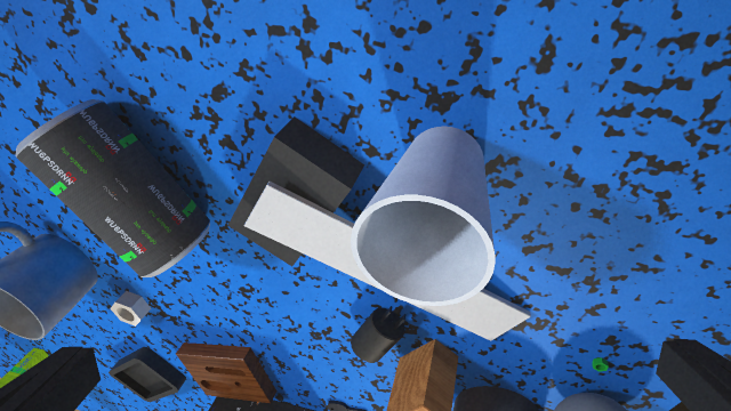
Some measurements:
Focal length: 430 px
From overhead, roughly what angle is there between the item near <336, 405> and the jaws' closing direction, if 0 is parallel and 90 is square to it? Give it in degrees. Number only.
11
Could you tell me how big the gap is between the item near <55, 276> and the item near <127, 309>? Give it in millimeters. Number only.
29
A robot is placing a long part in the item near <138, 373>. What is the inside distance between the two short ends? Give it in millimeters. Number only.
77
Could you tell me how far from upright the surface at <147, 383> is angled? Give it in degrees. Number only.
88
